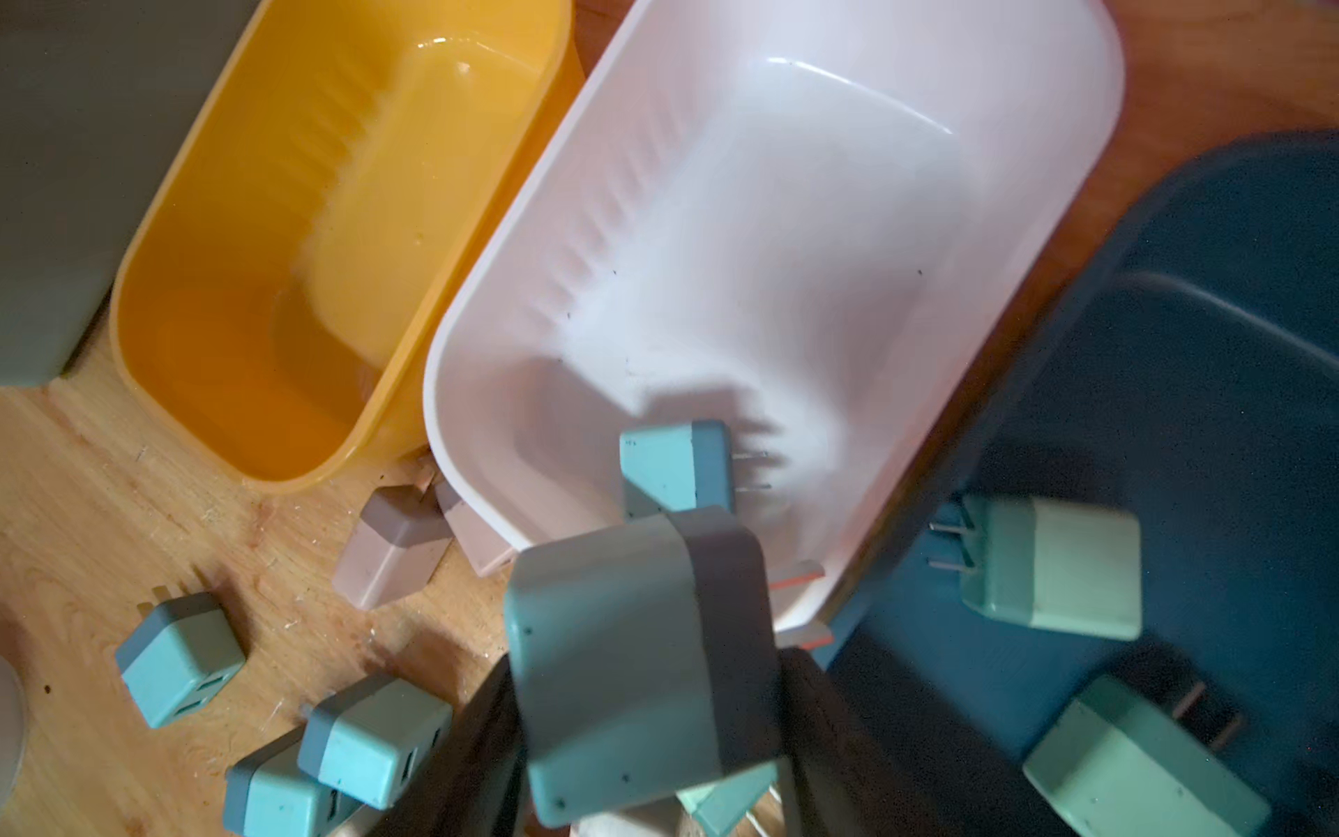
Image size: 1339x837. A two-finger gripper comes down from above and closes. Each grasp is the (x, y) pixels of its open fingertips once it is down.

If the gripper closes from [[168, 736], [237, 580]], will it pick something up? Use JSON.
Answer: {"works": true}

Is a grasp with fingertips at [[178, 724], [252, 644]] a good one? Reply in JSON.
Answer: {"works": true}

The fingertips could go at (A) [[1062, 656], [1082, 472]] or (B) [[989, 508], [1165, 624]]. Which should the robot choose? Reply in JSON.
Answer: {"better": "A", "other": "finger_hits_object"}

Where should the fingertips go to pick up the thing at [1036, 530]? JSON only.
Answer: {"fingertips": [[1007, 464], [1015, 645]]}

